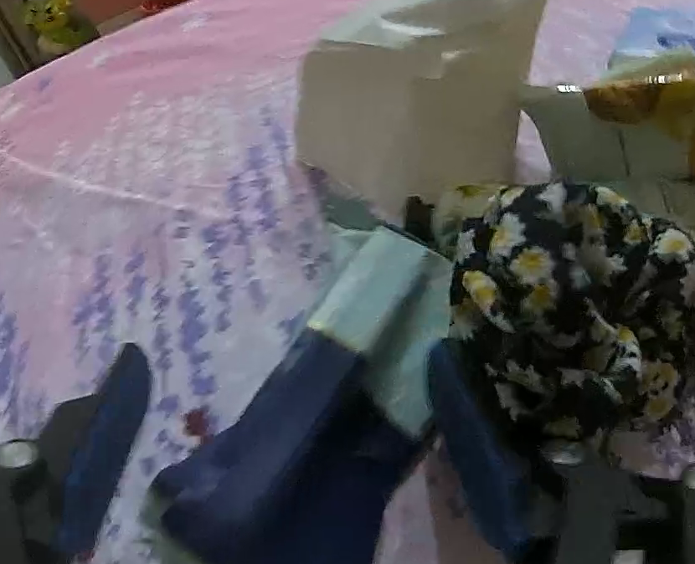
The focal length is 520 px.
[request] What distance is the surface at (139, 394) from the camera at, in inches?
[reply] Approx. 3.9 in.
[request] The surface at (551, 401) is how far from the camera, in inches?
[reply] Approx. 3.5 in.
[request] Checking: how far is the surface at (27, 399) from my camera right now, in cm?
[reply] Approx. 15.8 cm.
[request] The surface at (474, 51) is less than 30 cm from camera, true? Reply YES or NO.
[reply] YES.
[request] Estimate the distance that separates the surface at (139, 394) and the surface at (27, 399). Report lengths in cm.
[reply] Approx. 9.5 cm.
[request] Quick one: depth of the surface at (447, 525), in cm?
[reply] Approx. 11.9 cm.
